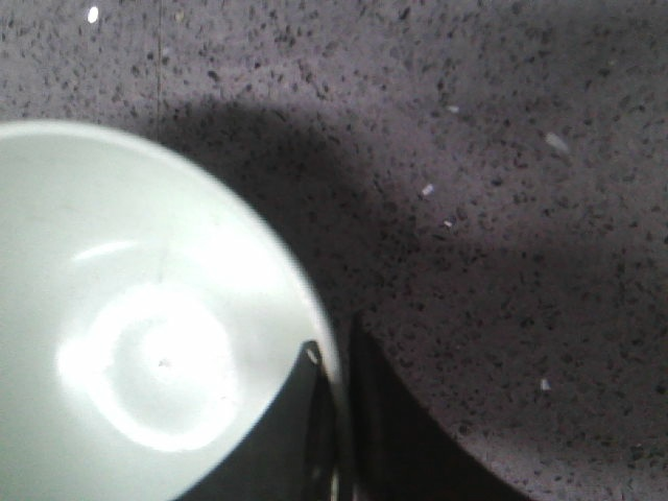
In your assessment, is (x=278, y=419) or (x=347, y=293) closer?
(x=278, y=419)

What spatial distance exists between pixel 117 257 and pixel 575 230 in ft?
0.436

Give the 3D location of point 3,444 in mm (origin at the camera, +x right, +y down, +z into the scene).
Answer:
(-97, 60, 150)

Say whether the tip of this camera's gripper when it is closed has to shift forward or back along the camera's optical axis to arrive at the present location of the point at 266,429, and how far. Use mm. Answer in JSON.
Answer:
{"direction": "back", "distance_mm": 39}

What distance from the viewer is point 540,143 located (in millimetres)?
144

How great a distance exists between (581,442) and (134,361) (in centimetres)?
13.5

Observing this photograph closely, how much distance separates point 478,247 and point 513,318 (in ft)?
0.074

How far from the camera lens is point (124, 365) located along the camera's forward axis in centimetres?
16.3

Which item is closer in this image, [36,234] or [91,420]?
[36,234]

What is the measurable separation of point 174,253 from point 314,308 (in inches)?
2.39

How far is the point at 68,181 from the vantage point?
5.11 inches

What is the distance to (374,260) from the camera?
0.153m

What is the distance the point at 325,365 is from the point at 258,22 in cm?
11.0

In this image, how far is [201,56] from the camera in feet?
0.530

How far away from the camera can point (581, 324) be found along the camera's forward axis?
14.4 centimetres

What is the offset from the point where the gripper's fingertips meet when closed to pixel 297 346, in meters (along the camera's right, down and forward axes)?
(-0.012, -0.003, 0.023)

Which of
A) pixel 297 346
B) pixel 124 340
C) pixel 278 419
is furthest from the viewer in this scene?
pixel 124 340

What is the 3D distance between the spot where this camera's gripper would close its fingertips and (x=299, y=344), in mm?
25

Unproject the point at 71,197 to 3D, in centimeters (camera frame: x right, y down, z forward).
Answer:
(-7.0, -1.1, 13.6)

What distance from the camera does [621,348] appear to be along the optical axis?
14.2cm

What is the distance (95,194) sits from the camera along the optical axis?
5.33 inches

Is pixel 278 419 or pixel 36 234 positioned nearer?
pixel 278 419

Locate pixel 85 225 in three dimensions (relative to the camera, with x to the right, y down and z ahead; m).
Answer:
(-0.071, -0.004, 0.145)

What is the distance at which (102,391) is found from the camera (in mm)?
164

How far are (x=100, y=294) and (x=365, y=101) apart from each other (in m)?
0.100

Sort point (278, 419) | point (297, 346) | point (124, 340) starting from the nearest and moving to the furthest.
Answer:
point (278, 419) < point (297, 346) < point (124, 340)

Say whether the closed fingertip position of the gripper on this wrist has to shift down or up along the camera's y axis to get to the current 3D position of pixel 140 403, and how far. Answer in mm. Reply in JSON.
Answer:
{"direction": "down", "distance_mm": 20}
